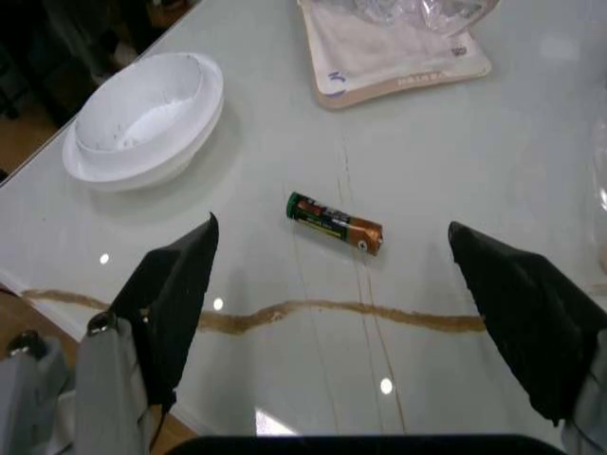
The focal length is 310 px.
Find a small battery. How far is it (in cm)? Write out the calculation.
Position in the image: (361, 232)
Opposite edges: (287, 202), (382, 242)
Size in pixels = sqrt((382 - 287)^2 + (242 - 202)^2) = 103 px
True size ≈ 4.2 cm
Distance from the camera = focal length * true size / size in pixels = 310 * 4.2 / 103 = 12.6 cm
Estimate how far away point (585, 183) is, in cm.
12.9
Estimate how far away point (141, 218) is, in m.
0.157
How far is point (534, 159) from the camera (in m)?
0.140
